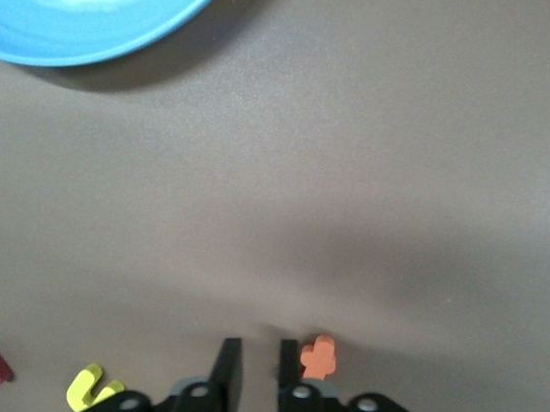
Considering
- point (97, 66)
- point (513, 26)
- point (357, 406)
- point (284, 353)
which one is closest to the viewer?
point (357, 406)

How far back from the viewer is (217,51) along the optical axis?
18.0 cm

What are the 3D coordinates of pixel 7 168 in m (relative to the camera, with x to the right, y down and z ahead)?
(-0.134, -0.019, 0.200)

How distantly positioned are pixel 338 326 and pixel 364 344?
0.049 feet

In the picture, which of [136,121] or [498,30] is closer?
[498,30]

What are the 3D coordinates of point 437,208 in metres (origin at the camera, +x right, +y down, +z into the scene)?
(0.073, 0.001, 0.173)

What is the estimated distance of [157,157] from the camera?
189mm

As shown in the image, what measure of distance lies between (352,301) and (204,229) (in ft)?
0.258

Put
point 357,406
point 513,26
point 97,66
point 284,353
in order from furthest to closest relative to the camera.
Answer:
point 97,66
point 513,26
point 284,353
point 357,406

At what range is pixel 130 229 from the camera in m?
0.195

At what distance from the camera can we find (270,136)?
18.1cm

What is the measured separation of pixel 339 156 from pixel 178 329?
116 millimetres

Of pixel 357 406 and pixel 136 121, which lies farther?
pixel 136 121

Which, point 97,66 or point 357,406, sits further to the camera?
point 97,66

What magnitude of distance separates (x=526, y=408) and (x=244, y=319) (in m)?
0.139

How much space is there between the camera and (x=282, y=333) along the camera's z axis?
0.188m

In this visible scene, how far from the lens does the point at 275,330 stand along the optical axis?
0.620 ft

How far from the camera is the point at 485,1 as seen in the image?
0.535 feet

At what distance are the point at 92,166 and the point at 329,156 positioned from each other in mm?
115

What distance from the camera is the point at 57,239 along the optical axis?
201 mm

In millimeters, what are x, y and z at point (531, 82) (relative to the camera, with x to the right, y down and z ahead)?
(109, -53, 163)

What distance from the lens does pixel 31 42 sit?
17.6 centimetres

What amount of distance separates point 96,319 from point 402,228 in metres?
0.160
